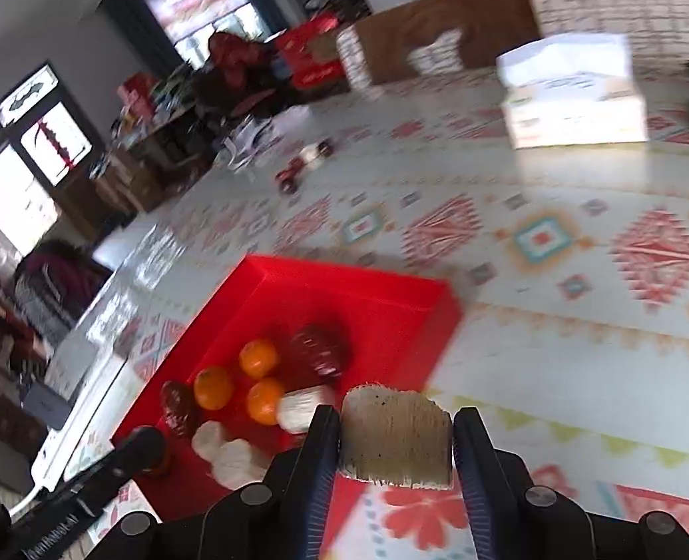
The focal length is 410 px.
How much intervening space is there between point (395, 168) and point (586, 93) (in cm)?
23.7

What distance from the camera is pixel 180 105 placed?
335.8cm

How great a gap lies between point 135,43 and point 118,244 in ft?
10.021

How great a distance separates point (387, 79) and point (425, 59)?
0.111 metres

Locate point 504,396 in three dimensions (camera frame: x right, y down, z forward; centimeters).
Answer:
(9.2, 6.7, 21.7)

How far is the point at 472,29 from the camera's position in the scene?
742 mm

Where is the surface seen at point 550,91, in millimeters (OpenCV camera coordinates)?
(192, -188, 330)

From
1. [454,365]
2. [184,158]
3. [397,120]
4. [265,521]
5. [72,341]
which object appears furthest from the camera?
[184,158]

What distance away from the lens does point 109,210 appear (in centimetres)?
448.9

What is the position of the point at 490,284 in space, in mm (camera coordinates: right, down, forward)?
(105, 3, 281)

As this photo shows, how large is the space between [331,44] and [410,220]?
8.666 ft

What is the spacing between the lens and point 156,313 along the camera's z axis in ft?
1.696

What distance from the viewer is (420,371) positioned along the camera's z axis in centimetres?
24.1

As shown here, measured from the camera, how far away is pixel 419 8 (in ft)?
2.547

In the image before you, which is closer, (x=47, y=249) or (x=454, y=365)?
(x=454, y=365)

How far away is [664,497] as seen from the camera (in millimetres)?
130

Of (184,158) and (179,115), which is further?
(184,158)

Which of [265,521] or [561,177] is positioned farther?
[561,177]

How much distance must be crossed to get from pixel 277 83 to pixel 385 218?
3.641 meters

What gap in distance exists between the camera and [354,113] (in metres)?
0.704

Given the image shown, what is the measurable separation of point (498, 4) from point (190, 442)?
0.939 m

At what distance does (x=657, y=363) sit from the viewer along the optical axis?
0.178 metres

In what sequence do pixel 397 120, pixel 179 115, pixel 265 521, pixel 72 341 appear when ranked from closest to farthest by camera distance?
pixel 265 521, pixel 397 120, pixel 72 341, pixel 179 115
